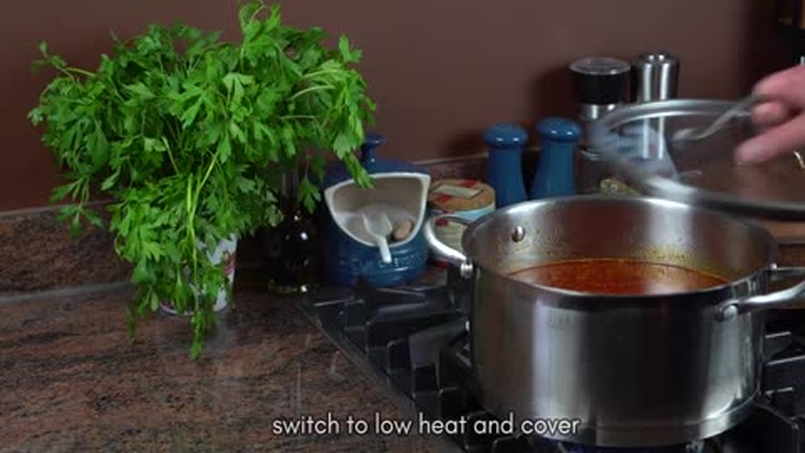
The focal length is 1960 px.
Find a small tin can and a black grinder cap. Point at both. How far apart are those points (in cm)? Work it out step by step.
Small tin can: pixel (458, 205), depth ≈ 250.8 cm
Black grinder cap: pixel (601, 81), depth ≈ 259.2 cm
Offset across the image ≈ 25.3 cm
Depth offset = 259.2 − 250.8 = 8.4 cm
Straight-line distance = √(offset across the image² + depth offset²) = √(25.3² + 8.4²) = 26.7 cm
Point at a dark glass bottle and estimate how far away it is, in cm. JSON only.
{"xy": [292, 245], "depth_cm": 244.8}
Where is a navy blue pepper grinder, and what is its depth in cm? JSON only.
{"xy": [505, 163], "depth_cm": 258.1}
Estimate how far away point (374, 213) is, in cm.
248.6
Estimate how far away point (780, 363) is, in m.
2.162
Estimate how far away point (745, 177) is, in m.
2.174
